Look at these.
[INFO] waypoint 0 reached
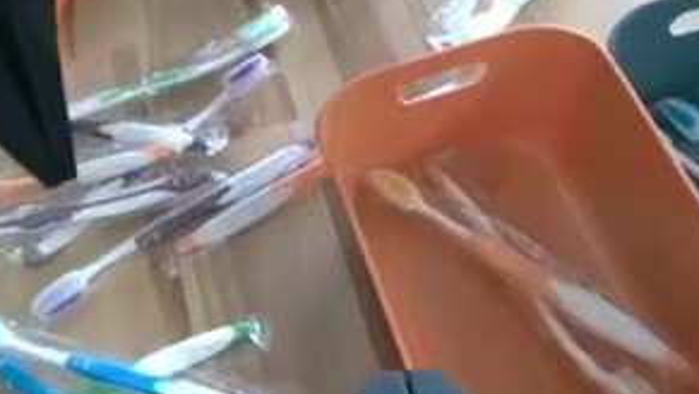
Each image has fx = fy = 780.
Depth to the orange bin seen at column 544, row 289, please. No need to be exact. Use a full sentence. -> The orange bin seen at column 544, row 289 appears at a camera distance of 37 cm.
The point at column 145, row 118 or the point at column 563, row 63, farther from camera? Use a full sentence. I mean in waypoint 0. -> Of the point at column 145, row 118 and the point at column 563, row 63, the camera is farther from the point at column 145, row 118.
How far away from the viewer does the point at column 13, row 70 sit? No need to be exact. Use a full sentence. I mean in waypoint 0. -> The camera depth at the point at column 13, row 70 is 23 cm.
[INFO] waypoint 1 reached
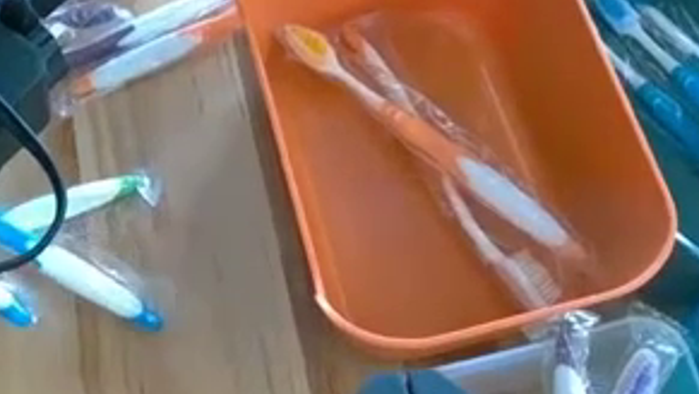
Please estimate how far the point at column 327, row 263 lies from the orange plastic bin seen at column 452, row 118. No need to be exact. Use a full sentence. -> The distance separating the point at column 327, row 263 and the orange plastic bin seen at column 452, row 118 is roughly 10 cm.
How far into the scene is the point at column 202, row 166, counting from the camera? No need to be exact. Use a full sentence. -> The range from the camera to the point at column 202, row 166 is 39 cm.
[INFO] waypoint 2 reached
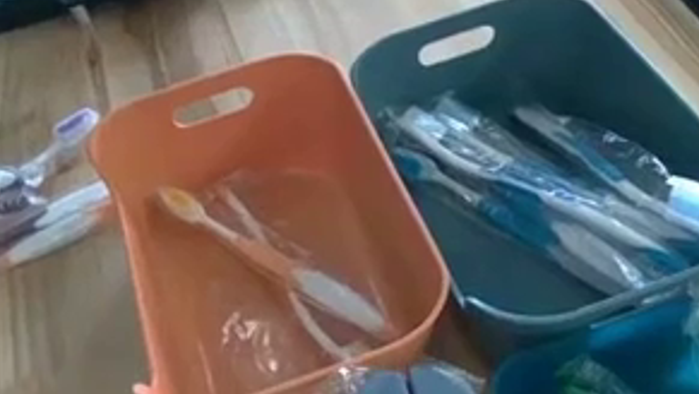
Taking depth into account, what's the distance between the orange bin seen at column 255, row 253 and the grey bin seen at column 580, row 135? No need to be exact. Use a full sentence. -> A string stretched from the orange bin seen at column 255, row 253 to the grey bin seen at column 580, row 135 would measure 19 cm.
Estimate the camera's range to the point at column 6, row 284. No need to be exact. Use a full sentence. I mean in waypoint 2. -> The distance from the camera to the point at column 6, row 284 is 47 cm.
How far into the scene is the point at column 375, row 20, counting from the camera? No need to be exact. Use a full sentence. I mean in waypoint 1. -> The range from the camera to the point at column 375, row 20 is 42 cm.
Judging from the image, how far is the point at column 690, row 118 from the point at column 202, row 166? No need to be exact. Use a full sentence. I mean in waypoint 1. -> The straight-line distance between the point at column 690, row 118 and the point at column 202, row 166 is 24 cm.
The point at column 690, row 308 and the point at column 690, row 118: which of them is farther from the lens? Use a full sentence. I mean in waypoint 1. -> Checking the point at column 690, row 308 against the point at column 690, row 118, the farther from the camera turns out to be the point at column 690, row 118.
